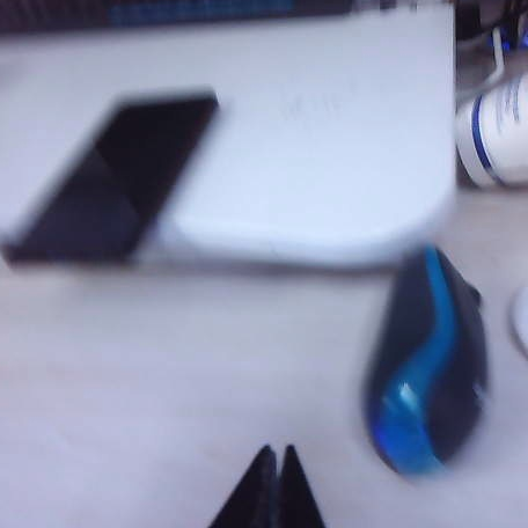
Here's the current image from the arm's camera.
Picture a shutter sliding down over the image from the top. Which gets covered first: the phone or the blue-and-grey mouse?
The phone
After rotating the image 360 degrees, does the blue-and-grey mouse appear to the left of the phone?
No
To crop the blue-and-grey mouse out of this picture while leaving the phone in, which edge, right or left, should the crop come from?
Right
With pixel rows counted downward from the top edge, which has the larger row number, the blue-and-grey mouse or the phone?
The blue-and-grey mouse
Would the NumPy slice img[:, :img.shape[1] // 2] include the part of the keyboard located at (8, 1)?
Yes
